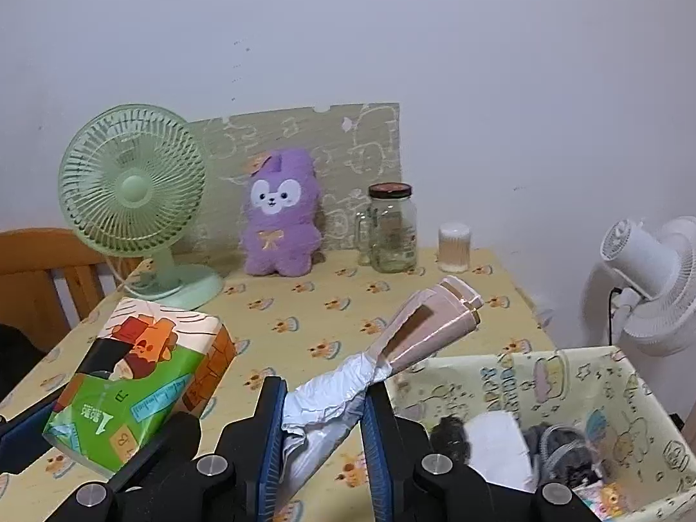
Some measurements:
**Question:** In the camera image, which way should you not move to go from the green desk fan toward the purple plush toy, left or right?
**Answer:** Left.

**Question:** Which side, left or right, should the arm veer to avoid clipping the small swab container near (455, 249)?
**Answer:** Left.

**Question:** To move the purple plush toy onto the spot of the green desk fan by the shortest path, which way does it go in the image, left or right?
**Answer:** Left.

